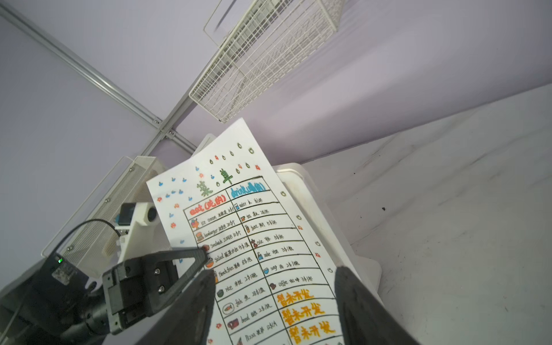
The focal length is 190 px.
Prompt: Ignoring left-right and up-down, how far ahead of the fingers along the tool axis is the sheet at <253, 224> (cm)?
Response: About 12.5cm

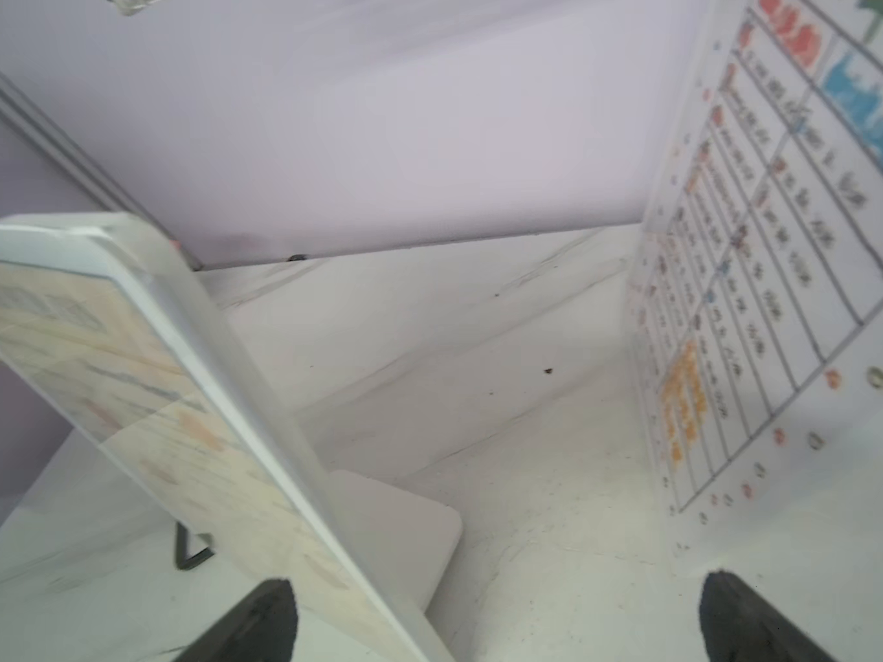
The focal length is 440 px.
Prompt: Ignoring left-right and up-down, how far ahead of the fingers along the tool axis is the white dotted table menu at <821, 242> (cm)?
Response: About 9.1cm

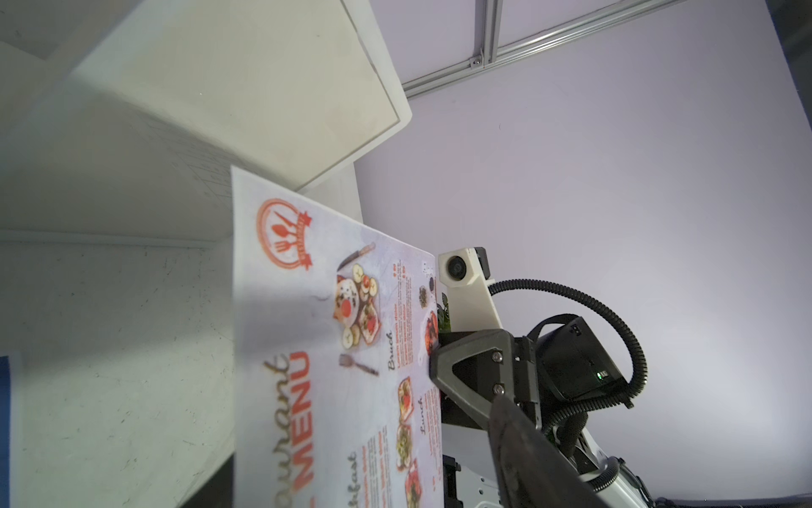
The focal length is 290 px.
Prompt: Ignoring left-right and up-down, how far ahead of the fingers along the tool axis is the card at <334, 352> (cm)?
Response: About 0.6cm

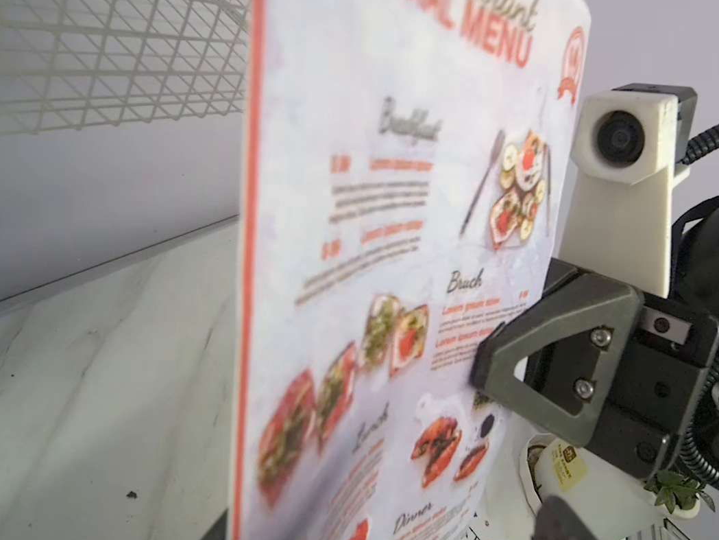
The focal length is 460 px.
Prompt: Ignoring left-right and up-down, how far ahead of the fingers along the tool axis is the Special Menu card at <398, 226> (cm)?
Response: About 1.9cm

